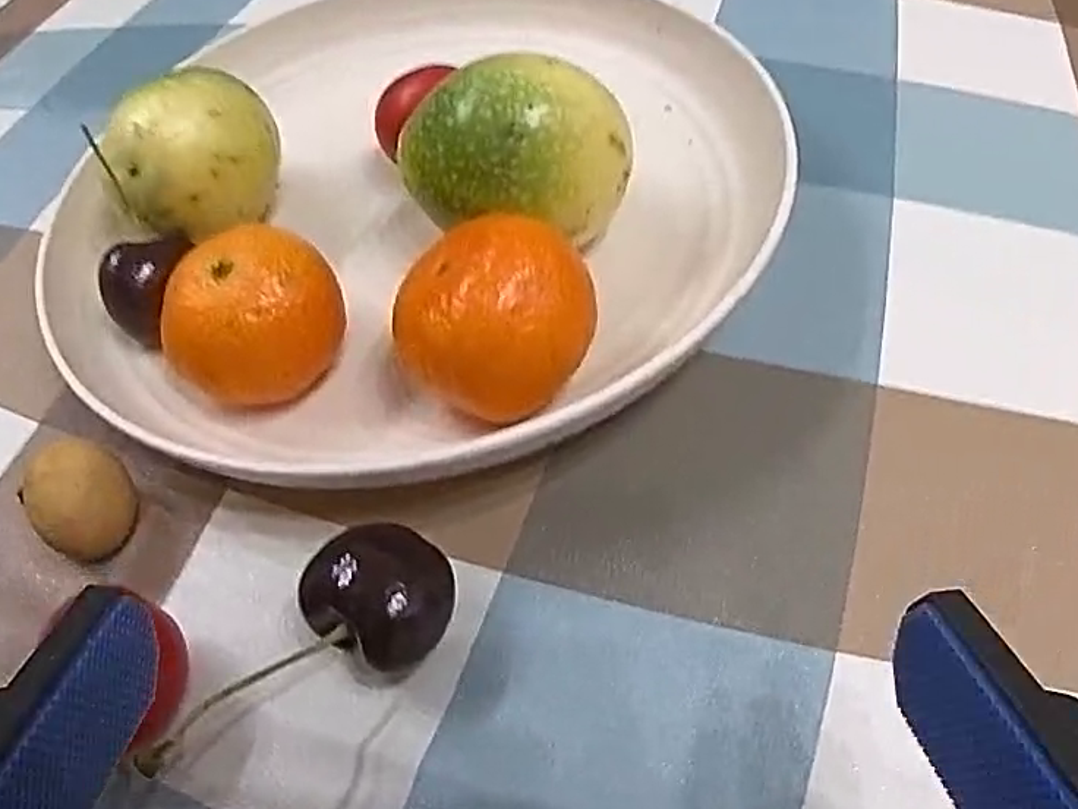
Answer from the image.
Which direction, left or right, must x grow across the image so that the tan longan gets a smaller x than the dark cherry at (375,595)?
right

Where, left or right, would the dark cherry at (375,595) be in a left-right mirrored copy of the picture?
right

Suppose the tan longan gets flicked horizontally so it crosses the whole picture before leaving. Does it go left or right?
right

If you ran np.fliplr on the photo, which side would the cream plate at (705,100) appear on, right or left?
left

